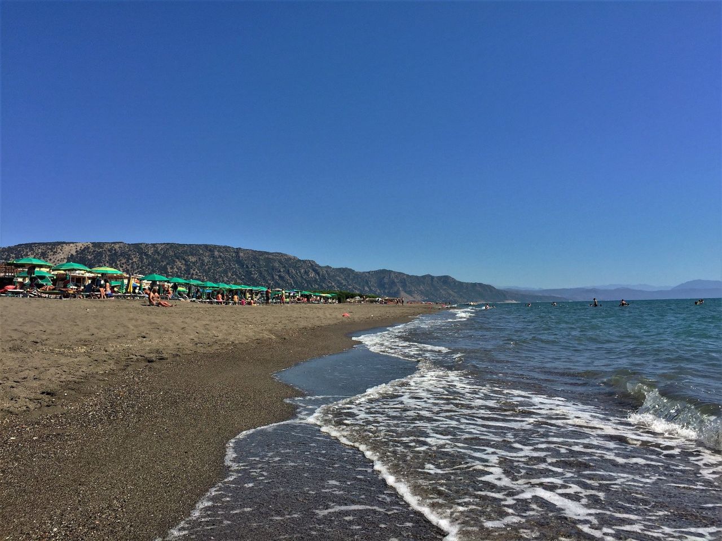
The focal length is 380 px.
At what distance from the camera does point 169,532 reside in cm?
307

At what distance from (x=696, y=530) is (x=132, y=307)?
22933mm

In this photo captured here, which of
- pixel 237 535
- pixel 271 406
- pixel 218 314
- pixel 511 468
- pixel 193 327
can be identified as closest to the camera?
pixel 237 535

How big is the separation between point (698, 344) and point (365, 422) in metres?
18.6

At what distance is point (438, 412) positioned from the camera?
7098 mm

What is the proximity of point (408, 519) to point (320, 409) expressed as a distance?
3.81 meters

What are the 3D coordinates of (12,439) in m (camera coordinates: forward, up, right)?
(4.69, -2.07, -4.26)

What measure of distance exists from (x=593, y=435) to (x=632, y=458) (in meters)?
0.89

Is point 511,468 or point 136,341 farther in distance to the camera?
point 136,341

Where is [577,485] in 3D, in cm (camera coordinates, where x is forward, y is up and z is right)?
(425, -238, 240)

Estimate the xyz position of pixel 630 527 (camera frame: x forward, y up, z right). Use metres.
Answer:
(3.42, -2.29, 2.40)

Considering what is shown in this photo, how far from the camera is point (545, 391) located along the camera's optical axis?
9031mm

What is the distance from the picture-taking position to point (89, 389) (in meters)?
6.92

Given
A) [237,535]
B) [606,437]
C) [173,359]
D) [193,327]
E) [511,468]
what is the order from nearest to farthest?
[237,535] → [511,468] → [606,437] → [173,359] → [193,327]

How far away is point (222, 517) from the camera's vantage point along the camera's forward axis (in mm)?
3320

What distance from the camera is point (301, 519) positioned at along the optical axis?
10.9 feet

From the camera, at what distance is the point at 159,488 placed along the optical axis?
12.2ft

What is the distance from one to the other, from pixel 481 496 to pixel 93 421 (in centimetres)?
529

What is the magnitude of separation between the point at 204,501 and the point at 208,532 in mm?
559

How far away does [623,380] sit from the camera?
10.0 meters

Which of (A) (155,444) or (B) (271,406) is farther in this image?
(B) (271,406)

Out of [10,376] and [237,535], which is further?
[10,376]

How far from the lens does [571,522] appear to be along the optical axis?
346cm
